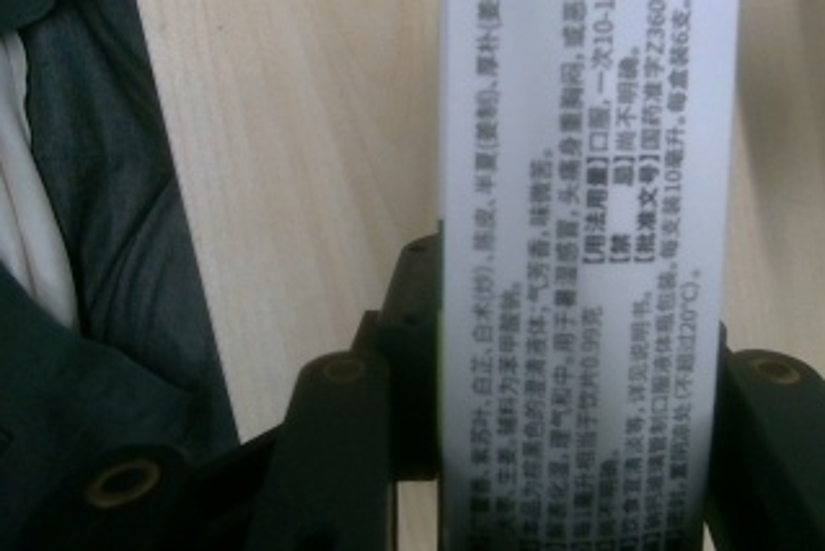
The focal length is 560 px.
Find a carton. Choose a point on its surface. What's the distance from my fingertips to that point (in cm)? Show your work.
Where the fingertips would meet: at (516, 273), depth ≈ 11.2 cm
Carton: at (585, 125), depth ≈ 6.0 cm
Forward = object depth - fingertip depth = 6.0 - 11.2 = -5.2 cm
Right of the fingertips ≈ 0.3 cm
Down from the fingertips ≈ -1.9 cm
Distance = sqrt(forward^2 + right^2 + down^2) = sqrt((-5.2)^2 + 0.3^2 + (-1.9)^2) = 5.5 cm
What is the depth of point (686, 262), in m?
0.06
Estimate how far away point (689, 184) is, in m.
0.06
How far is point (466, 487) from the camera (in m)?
0.07
